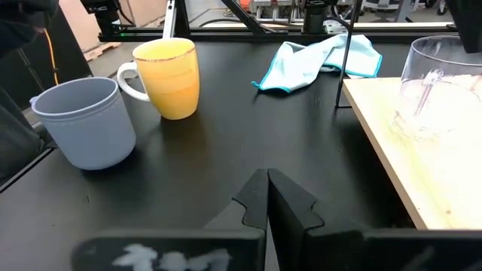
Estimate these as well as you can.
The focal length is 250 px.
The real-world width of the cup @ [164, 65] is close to 115 mm.
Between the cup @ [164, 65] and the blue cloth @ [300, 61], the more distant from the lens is the blue cloth.
